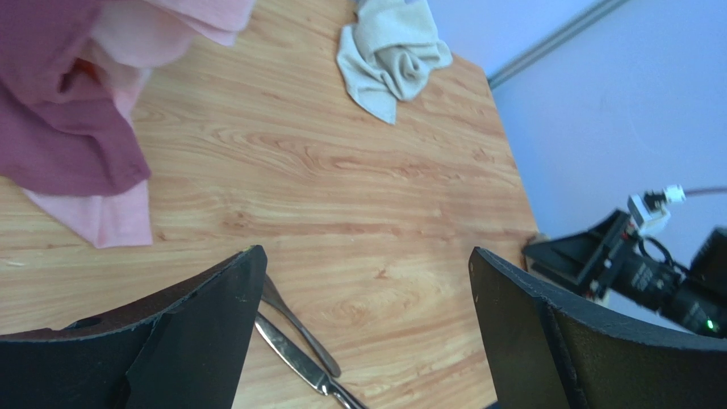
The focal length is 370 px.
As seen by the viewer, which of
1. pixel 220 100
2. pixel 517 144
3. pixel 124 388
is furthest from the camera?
pixel 517 144

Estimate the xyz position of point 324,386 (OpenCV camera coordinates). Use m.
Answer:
(-0.045, 0.180, 0.372)

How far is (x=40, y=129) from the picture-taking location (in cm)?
27.1

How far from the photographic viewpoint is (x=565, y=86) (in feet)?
2.840

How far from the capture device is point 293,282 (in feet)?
1.290

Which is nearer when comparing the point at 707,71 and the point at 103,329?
the point at 103,329

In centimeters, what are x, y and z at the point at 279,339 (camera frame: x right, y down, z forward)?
(-8.8, 12.8, 35.9)

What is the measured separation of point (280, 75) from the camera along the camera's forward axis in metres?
0.478

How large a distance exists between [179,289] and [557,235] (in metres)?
0.914

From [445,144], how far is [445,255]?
223mm

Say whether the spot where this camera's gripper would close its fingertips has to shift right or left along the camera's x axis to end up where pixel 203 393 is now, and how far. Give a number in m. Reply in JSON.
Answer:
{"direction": "left", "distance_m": 0.042}

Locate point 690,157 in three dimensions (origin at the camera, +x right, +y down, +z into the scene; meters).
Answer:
(0.611, -0.097, 0.692)

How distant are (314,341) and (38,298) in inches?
9.05

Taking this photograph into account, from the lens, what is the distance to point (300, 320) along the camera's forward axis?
384 mm

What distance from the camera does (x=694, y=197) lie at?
26.86 inches

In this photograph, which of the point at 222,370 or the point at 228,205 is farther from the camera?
the point at 228,205

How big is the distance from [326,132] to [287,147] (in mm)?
72

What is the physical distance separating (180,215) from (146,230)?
3.4 cm

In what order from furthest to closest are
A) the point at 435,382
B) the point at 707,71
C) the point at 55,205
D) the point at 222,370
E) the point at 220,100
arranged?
the point at 707,71
the point at 435,382
the point at 220,100
the point at 55,205
the point at 222,370

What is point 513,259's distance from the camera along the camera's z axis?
0.707m

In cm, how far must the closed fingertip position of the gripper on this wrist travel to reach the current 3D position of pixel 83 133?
25.8

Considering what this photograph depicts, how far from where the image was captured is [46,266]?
0.879ft

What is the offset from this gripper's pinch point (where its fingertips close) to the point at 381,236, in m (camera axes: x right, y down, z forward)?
(0.019, 0.019, 0.350)

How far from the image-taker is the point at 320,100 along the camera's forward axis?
0.510m

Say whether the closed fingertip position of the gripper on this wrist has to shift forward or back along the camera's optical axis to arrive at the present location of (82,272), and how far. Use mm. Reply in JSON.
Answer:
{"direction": "forward", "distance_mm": 130}

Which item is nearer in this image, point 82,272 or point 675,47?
point 82,272

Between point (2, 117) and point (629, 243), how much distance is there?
1.994ft
